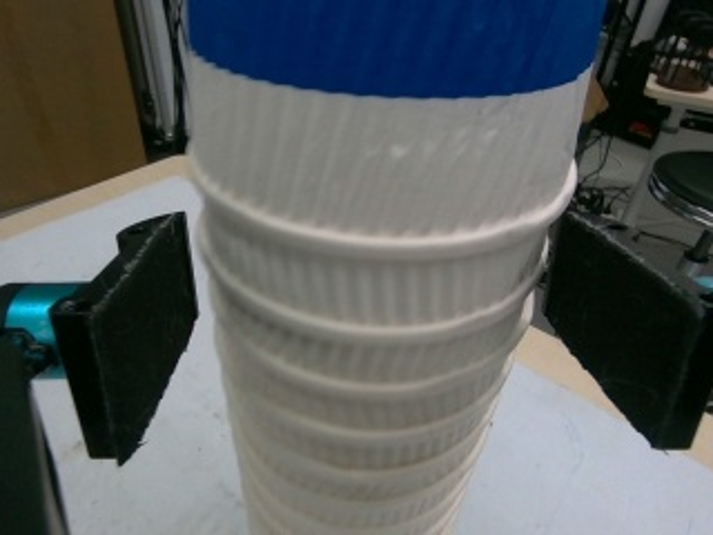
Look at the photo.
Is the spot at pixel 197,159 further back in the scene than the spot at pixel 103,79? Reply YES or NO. NO
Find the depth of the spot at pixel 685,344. 7.5 centimetres
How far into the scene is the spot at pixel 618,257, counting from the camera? 8.9 centimetres
